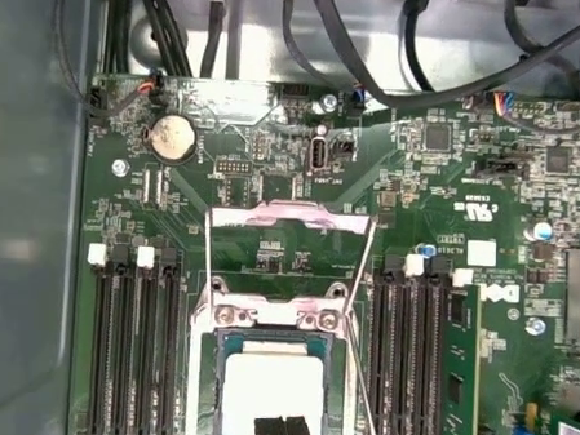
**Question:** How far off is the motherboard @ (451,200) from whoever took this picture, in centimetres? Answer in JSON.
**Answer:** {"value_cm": 24.4}

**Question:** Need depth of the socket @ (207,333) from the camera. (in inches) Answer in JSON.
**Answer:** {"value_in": 8.9}

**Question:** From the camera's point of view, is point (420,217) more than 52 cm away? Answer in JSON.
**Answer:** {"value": false}

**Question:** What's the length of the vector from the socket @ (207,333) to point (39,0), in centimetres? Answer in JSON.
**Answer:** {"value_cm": 14.8}

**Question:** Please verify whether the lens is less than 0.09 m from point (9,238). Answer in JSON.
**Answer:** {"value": false}

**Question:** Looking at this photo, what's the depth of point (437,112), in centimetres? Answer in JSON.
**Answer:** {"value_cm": 24.7}

